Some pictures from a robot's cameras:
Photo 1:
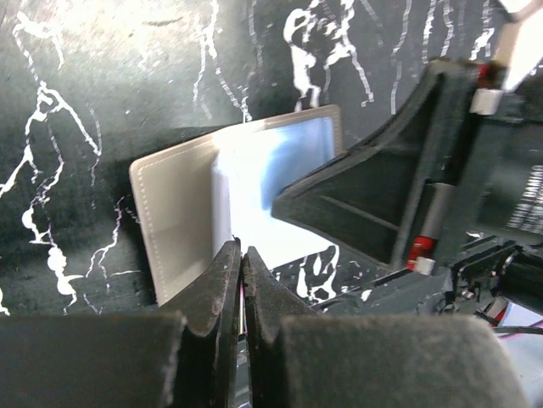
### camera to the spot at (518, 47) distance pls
Around 5.7 in.

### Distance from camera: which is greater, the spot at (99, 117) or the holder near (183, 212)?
The holder near (183, 212), I'd say.

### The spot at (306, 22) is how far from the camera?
About 9.1 in from the camera.

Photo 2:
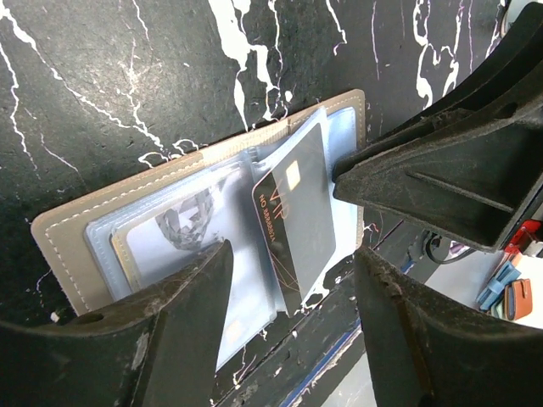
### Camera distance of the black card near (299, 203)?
It's about 6.7 in away.

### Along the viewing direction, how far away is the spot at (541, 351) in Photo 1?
Somewhere near 24.2 in.

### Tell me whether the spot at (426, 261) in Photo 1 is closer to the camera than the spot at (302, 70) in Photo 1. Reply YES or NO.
YES.

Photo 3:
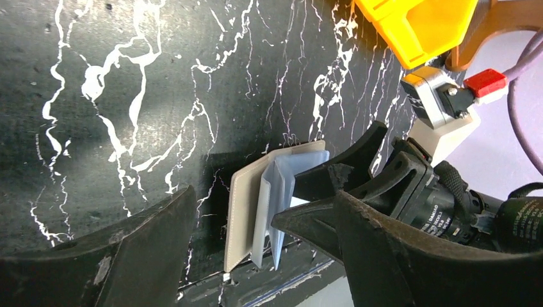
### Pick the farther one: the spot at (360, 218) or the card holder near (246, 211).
The farther one is the card holder near (246, 211).

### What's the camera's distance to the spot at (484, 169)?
Roughly 25.7 in from the viewpoint.

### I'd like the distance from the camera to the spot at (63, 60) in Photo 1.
Roughly 6.6 in from the viewpoint.

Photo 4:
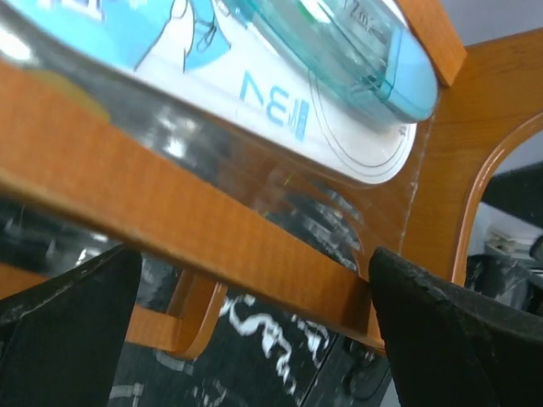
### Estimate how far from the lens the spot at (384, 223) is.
Approximately 6.7 in.

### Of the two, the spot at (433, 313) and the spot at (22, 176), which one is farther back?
The more distant is the spot at (433, 313).

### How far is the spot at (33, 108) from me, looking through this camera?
Approximately 2.9 in.

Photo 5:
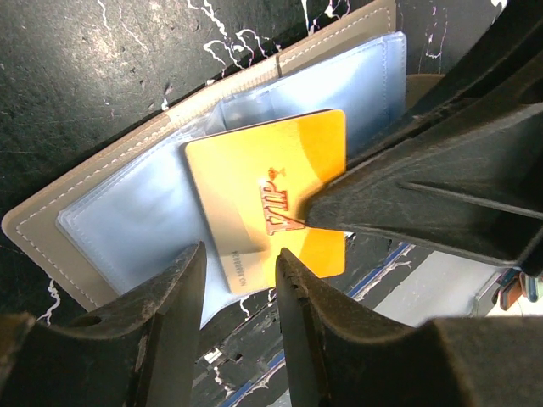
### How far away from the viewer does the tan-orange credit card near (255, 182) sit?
5.2 in.

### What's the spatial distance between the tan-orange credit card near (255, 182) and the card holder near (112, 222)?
The distance is about 2.0 in.

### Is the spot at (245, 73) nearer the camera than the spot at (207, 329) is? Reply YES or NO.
YES.

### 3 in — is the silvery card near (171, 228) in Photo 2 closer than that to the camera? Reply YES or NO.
NO.

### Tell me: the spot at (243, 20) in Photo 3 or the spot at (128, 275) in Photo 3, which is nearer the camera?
It's the spot at (128, 275) in Photo 3.

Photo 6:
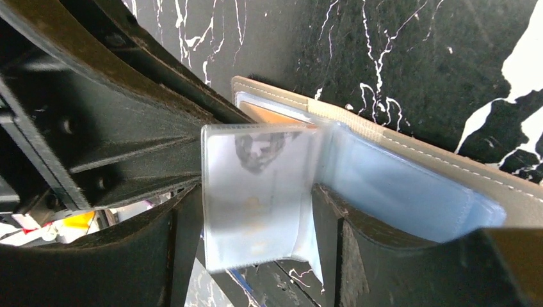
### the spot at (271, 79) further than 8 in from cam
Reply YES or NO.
NO.

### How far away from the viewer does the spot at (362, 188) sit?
Looks like 5.1 in.

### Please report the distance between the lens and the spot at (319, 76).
That's 5.3 in.

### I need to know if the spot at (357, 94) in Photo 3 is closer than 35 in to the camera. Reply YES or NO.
YES.

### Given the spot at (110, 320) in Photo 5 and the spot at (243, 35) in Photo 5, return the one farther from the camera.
The spot at (243, 35) in Photo 5 is further.

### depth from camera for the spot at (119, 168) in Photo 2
4.7 in.

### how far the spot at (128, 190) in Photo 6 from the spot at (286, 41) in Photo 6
It's about 4.2 in.

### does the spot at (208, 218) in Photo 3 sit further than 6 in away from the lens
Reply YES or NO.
YES.

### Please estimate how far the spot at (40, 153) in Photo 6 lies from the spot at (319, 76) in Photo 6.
4.7 in or so.

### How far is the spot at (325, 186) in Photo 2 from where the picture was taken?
It's about 7.4 in away.

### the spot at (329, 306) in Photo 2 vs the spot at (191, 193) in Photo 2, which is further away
The spot at (329, 306) in Photo 2, I'd say.

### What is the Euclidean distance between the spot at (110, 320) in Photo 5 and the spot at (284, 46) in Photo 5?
4.4 in

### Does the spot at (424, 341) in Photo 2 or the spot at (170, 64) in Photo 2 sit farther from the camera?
the spot at (170, 64) in Photo 2

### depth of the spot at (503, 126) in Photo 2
Around 5.5 in.

